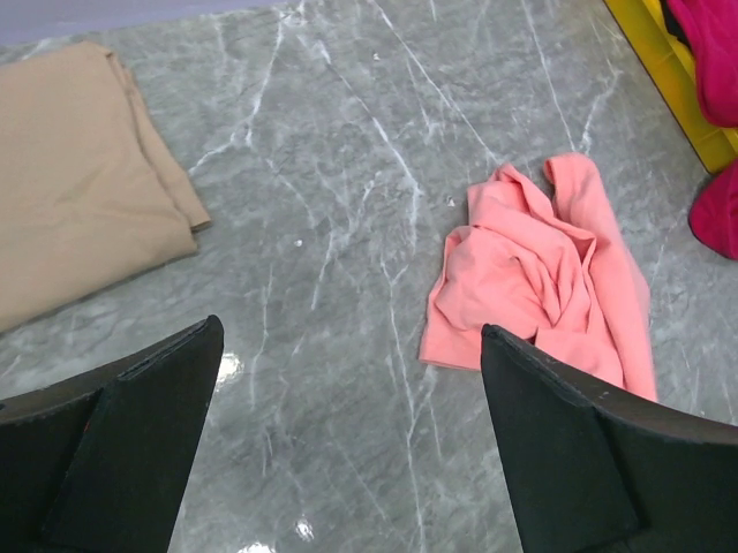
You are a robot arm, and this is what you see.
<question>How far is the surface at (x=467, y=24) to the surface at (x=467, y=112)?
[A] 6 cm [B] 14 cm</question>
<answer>B</answer>
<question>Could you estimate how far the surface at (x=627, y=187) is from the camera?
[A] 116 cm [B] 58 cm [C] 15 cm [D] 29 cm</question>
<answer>B</answer>
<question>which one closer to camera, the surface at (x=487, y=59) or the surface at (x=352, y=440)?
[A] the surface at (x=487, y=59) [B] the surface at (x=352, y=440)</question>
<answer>B</answer>
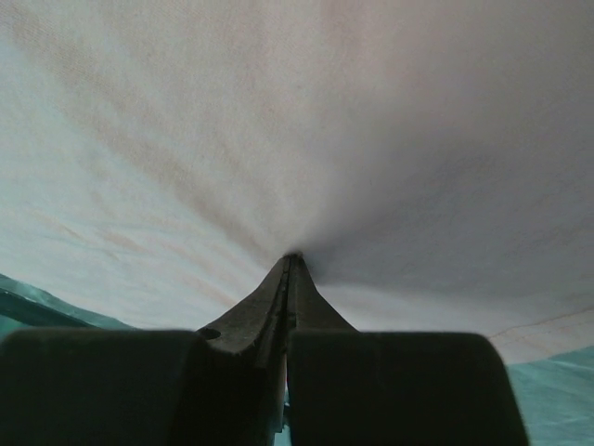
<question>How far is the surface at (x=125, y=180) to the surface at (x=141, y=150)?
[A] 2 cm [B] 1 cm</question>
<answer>A</answer>
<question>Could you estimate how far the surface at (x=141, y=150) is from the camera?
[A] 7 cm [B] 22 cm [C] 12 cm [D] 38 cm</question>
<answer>C</answer>
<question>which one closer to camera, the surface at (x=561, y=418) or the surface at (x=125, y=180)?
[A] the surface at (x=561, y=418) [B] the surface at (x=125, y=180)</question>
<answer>B</answer>
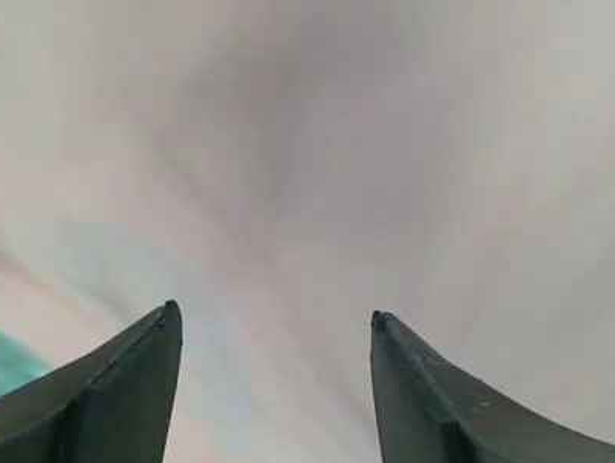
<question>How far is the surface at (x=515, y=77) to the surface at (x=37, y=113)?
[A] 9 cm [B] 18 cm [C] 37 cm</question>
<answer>B</answer>
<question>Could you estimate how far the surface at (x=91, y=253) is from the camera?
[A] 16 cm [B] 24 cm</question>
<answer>B</answer>
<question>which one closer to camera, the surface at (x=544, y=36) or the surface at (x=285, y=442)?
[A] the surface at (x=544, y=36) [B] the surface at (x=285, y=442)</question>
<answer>A</answer>
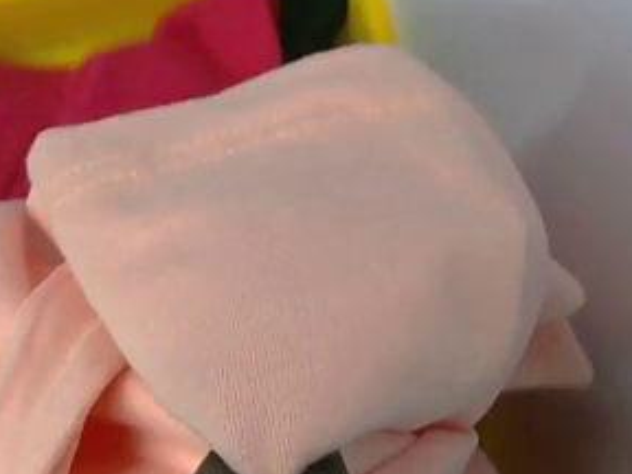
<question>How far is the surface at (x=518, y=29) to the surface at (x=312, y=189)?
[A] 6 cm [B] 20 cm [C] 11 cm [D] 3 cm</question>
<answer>B</answer>
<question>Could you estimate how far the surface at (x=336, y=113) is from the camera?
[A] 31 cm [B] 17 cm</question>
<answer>B</answer>
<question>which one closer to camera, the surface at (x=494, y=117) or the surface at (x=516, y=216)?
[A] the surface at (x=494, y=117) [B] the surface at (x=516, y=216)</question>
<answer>B</answer>
